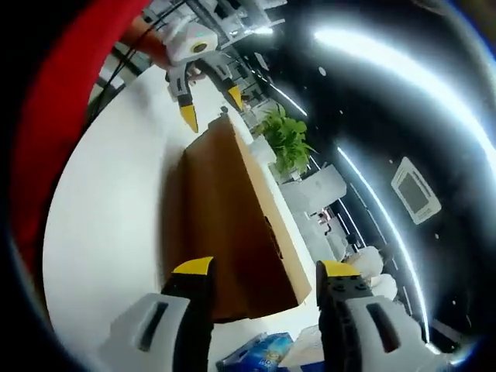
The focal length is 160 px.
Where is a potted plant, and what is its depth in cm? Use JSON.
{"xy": [283, 132], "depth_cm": 71.4}
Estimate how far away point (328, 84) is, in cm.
259.2
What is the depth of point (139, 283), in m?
0.091
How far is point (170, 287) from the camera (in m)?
0.065
